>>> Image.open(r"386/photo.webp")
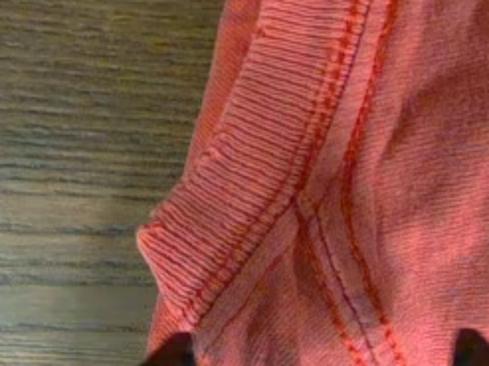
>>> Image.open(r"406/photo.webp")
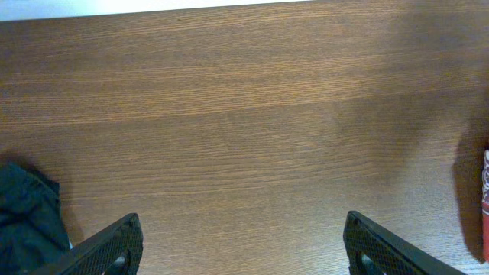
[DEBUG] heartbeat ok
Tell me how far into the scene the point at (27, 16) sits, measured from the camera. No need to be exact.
around 13 inches

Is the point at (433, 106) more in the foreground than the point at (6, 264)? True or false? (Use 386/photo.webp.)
true

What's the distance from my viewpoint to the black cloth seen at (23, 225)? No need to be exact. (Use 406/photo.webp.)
around 11 inches

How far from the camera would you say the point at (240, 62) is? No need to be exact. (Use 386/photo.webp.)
around 5 inches

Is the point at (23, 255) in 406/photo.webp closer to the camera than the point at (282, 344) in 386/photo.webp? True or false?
false

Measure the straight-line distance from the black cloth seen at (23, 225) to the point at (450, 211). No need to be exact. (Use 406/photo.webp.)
around 21 inches

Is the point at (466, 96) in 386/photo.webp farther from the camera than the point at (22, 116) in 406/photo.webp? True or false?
false

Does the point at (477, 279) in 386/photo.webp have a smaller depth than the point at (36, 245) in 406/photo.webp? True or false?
true

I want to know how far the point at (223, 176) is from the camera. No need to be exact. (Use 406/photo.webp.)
around 13 inches

